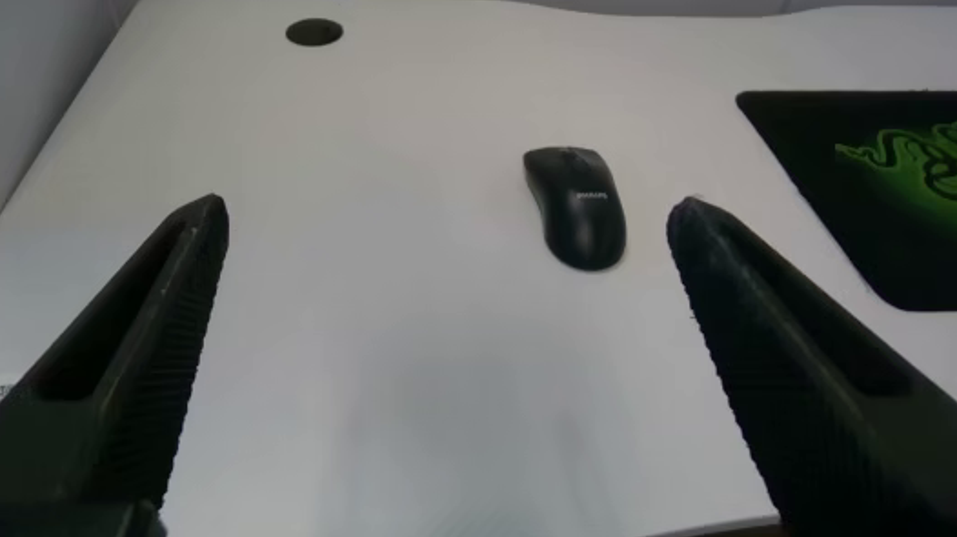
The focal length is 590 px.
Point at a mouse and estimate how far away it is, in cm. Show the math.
Location: (568, 173)
Edges: (542, 217), (617, 194)
Apparent size = √((617 − 542)² + (217 − 194)²) = 78 px
Real size ≈ 5.1 cm
Depth = focal length × real size ÷ apparent size = 590 × 5.1 ÷ 78 = 38.6 cm
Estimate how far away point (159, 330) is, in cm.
8.8
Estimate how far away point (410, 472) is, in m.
0.296
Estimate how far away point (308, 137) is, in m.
0.485
